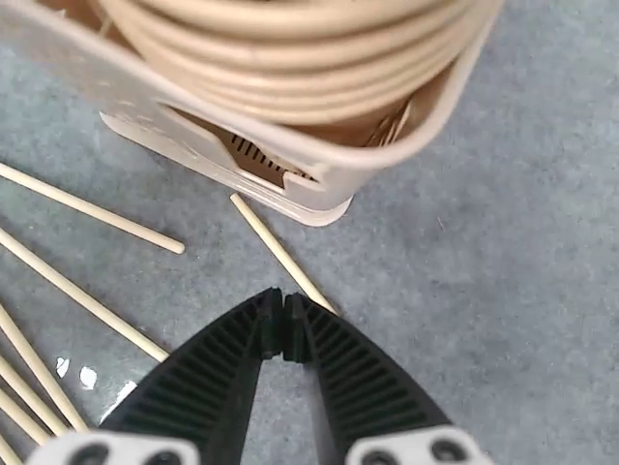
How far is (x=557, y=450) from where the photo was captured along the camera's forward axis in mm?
235

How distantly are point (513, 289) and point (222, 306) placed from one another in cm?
15.9

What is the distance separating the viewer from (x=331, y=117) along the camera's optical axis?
0.076 meters

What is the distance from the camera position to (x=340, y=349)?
105mm

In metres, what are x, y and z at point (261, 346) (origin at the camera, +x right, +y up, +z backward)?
(-0.015, -0.030, -0.115)

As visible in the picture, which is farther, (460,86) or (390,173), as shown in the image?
(390,173)

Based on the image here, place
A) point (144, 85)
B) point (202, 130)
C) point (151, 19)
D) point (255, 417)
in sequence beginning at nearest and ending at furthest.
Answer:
point (151, 19) → point (144, 85) → point (202, 130) → point (255, 417)

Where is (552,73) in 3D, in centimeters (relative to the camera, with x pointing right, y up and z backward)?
(13.4, 9.2, -25.2)

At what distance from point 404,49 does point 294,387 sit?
7.87 inches

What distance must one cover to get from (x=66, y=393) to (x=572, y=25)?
1.136 ft

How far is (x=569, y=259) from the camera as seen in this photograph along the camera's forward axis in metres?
0.244

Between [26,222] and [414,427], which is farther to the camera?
[26,222]

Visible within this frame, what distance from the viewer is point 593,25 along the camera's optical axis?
0.838 ft

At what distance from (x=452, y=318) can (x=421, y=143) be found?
182 millimetres

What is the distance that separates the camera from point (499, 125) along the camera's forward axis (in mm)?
248

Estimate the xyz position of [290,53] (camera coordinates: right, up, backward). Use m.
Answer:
(-0.004, 0.026, -0.064)

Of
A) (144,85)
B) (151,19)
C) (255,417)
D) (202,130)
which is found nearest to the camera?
(151,19)

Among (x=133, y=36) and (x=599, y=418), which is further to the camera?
(x=599, y=418)

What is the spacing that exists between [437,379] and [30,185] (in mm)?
240

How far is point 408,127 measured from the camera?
8.1cm

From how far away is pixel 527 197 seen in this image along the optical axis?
0.806ft

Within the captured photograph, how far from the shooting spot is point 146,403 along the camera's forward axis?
0.084 m
